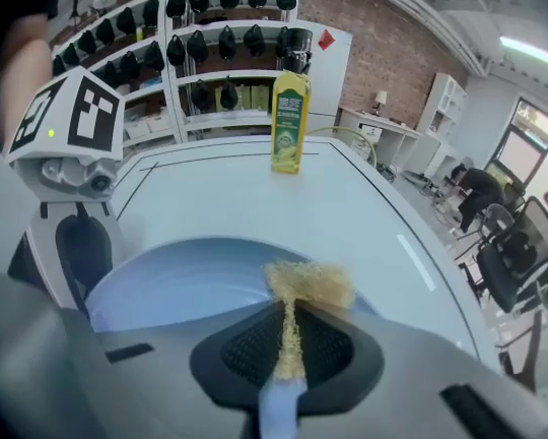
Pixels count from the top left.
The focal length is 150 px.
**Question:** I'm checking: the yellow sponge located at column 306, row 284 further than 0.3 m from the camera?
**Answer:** no

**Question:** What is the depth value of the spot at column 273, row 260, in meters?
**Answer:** about 0.149 m

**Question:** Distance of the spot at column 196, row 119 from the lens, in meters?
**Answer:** about 1.315 m

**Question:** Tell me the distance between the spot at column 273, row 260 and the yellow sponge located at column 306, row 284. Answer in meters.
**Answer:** about 0.047 m

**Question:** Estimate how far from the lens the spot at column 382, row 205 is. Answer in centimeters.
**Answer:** about 20.8 cm

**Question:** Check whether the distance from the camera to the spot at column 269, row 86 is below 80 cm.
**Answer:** no

